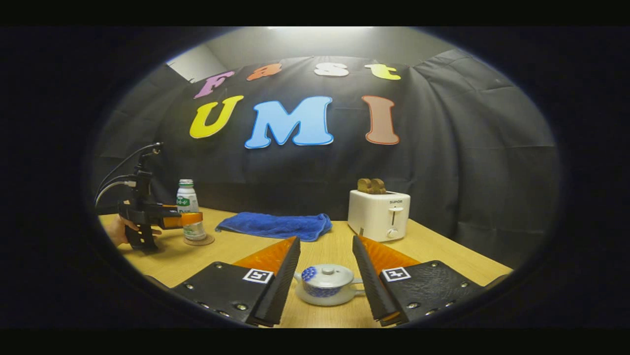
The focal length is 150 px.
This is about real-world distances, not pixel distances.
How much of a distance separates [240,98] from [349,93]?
59.6cm

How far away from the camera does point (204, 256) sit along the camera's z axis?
0.23 m

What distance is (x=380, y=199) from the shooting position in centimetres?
36.0

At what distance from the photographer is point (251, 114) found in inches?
23.58

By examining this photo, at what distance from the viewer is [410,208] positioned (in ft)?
1.83

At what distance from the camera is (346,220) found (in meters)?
0.60

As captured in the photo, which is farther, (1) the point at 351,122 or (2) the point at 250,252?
(1) the point at 351,122

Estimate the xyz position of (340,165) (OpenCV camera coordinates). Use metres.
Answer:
(0.100, -0.105, 0.579)

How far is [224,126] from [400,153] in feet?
2.95

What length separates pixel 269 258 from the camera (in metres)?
0.10

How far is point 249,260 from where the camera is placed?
9.4 cm

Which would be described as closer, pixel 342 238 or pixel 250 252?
pixel 250 252

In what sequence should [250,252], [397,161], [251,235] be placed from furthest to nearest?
[397,161]
[251,235]
[250,252]

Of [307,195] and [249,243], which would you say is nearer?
[249,243]

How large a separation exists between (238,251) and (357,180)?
501 mm

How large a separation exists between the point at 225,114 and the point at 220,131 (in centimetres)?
12.3

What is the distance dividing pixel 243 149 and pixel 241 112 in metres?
0.25

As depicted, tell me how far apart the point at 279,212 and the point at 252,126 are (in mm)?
472

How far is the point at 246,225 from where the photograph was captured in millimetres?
441

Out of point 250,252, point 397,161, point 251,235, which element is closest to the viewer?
point 250,252

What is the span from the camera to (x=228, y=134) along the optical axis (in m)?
0.63

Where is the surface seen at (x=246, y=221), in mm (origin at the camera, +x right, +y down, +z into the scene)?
(-234, 124, 456)

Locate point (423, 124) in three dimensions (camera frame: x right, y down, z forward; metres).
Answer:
(0.518, -0.357, 0.488)
